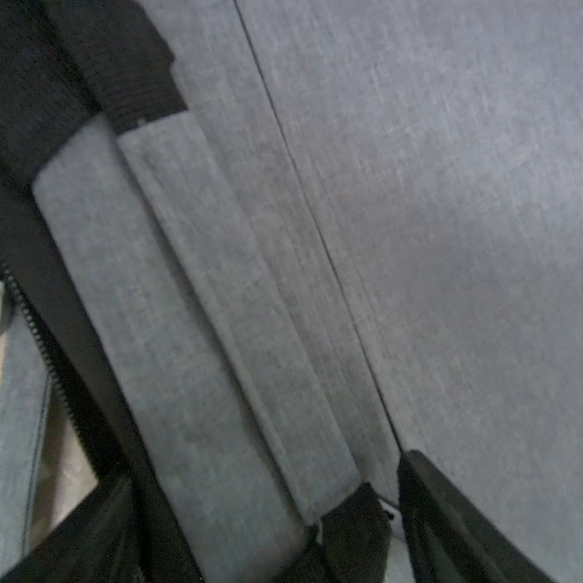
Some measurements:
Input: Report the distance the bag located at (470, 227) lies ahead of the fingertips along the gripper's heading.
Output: 6.1 centimeters
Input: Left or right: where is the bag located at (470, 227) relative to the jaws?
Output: Right
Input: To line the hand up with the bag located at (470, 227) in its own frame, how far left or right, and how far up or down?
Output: Right: 7.5 centimeters, then up: 5.2 centimeters
